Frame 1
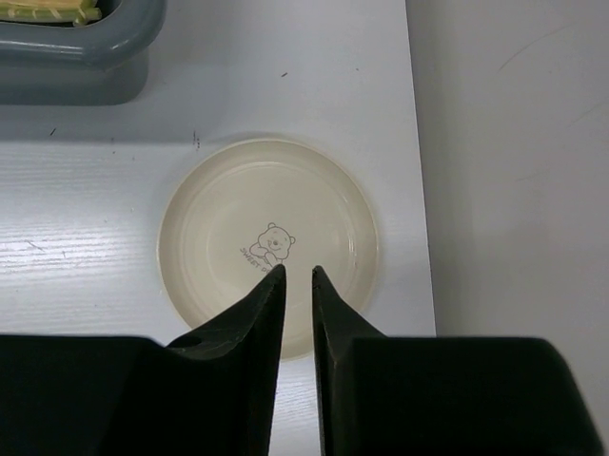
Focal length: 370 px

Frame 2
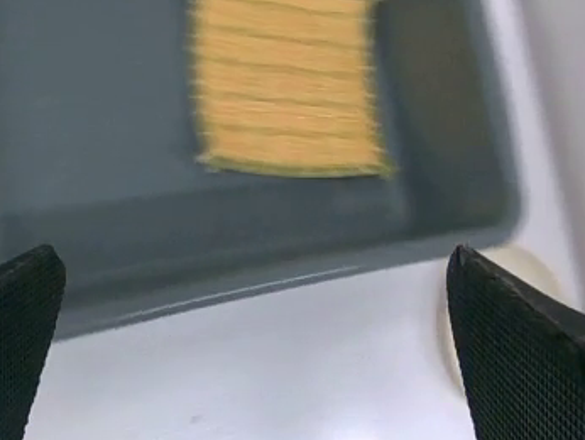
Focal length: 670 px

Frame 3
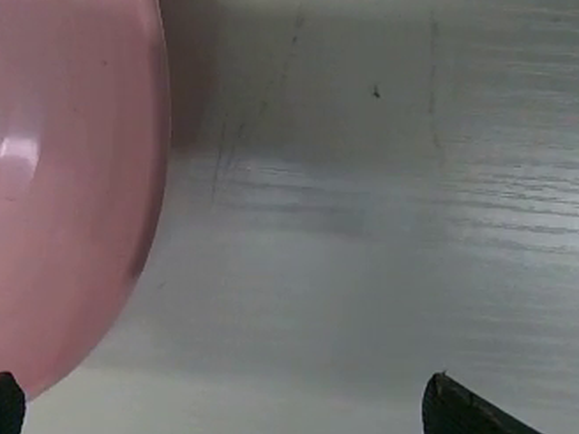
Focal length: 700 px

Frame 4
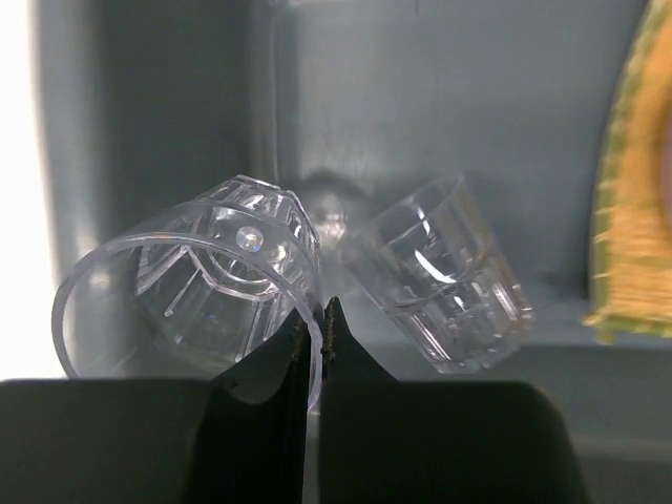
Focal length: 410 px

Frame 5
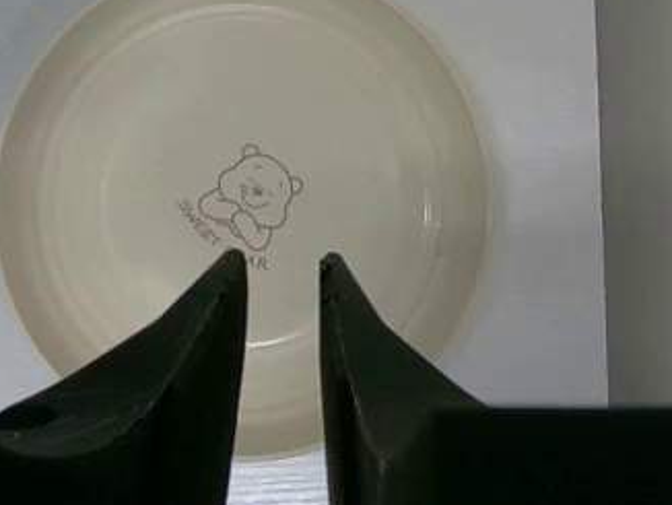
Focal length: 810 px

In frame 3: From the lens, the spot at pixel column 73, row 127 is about 6.3 inches away.
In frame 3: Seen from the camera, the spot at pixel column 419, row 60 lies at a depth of 6.0 inches.
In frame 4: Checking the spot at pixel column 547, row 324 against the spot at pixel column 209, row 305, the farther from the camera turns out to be the spot at pixel column 547, row 324.
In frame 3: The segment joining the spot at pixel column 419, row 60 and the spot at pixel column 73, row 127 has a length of 3.1 inches.
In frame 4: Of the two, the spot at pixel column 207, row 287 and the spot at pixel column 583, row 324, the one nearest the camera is the spot at pixel column 207, row 287.
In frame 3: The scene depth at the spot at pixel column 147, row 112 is 6.0 inches.
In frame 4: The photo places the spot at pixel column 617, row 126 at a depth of 9.7 inches.
